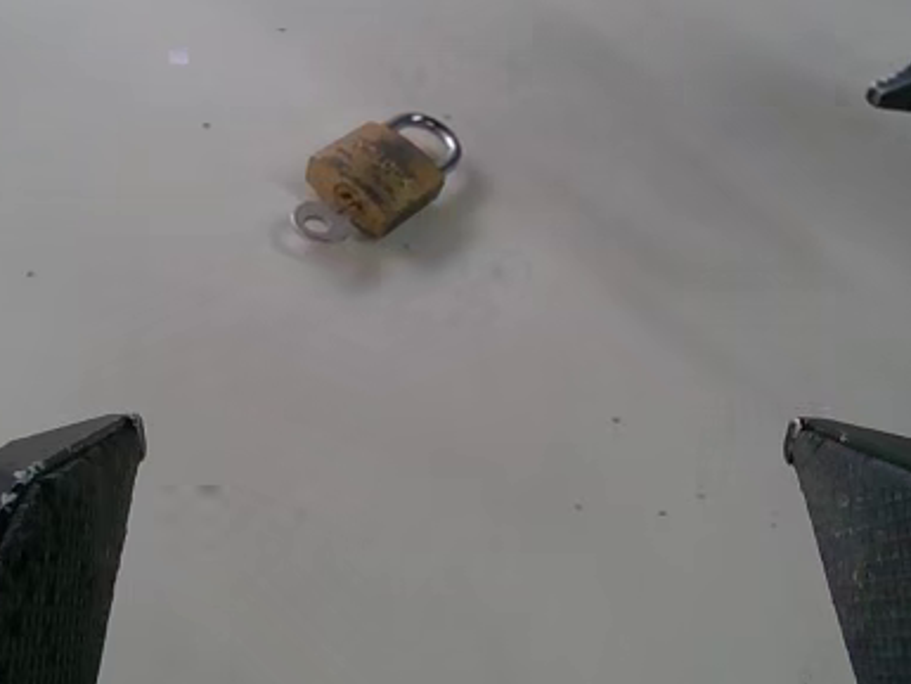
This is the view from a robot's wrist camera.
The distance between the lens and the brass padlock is 213 millimeters.
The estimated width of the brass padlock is 25 millimeters.
